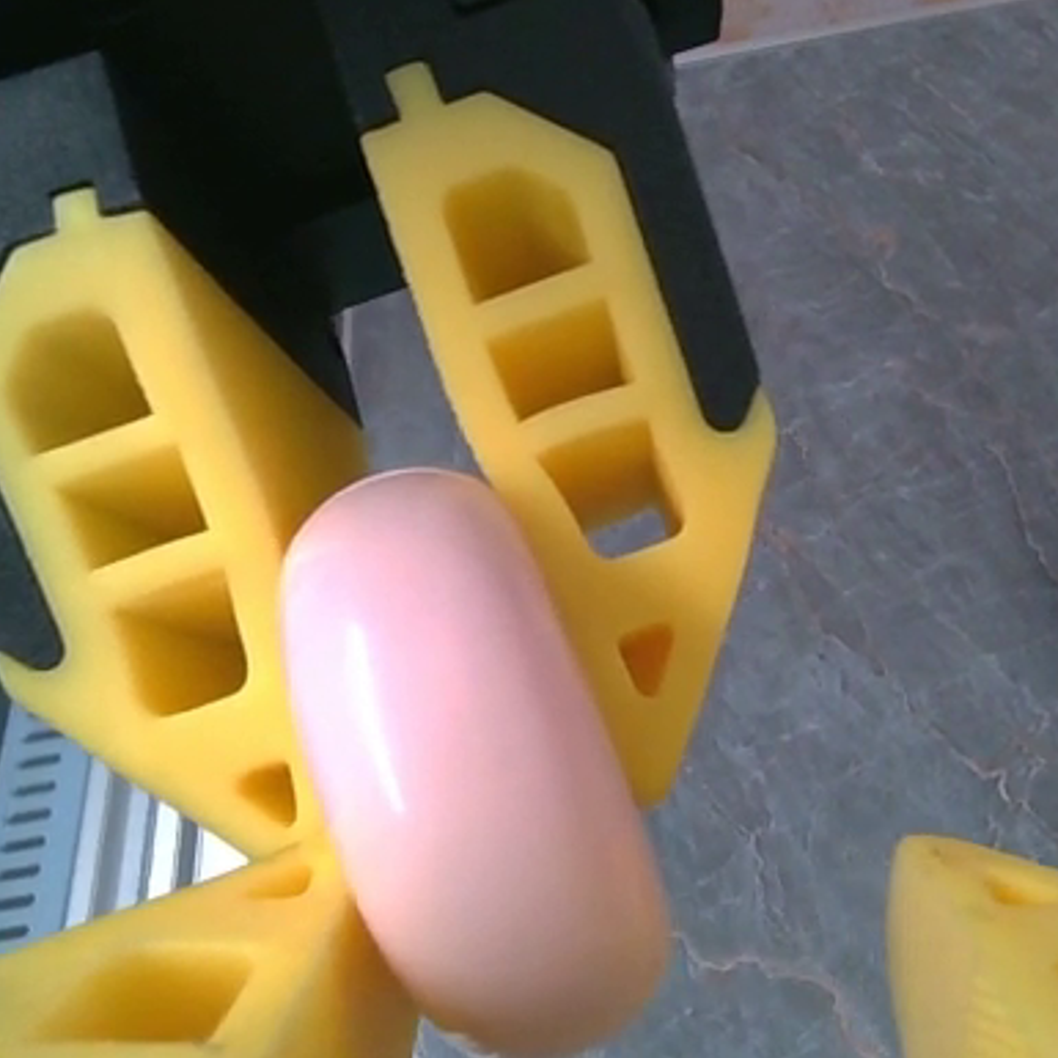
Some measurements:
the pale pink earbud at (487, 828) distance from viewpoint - 2.9 inches
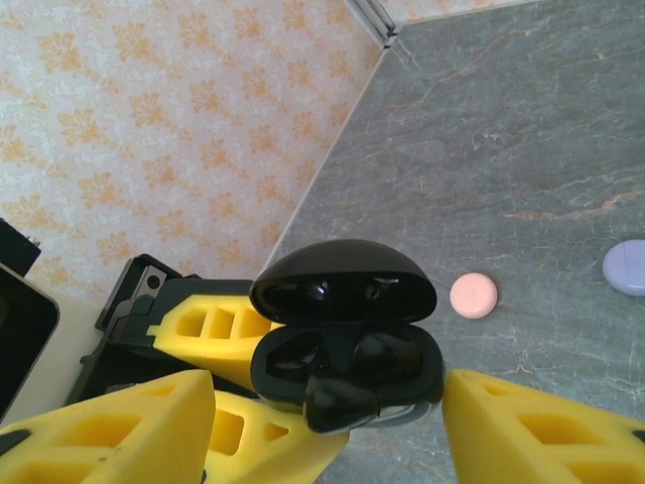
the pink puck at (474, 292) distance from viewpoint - 16.3 inches
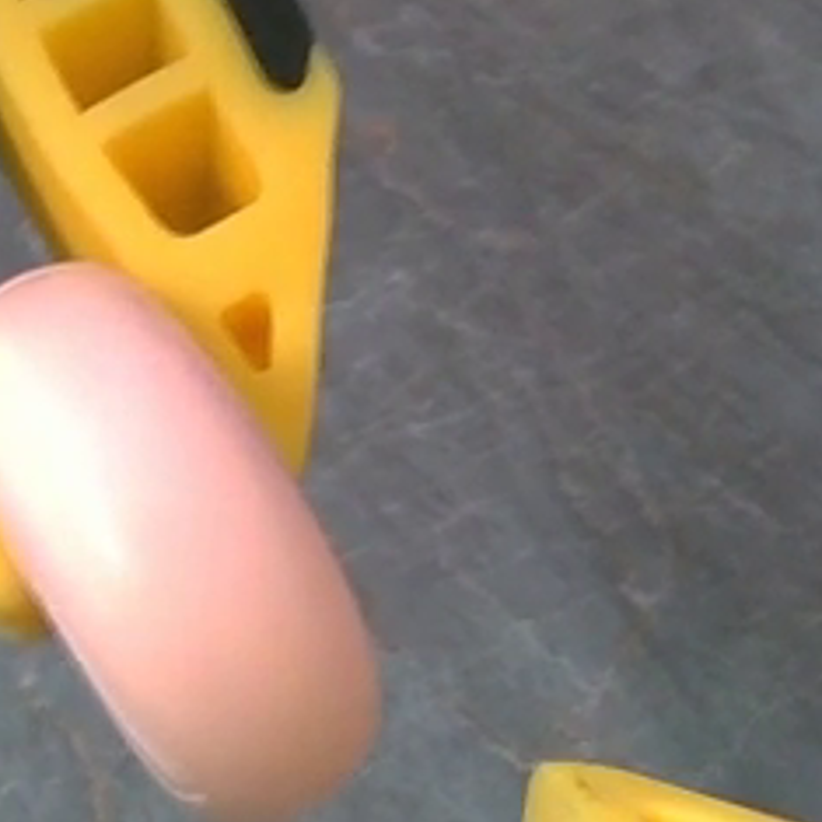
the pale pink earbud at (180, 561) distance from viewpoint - 3.7 inches
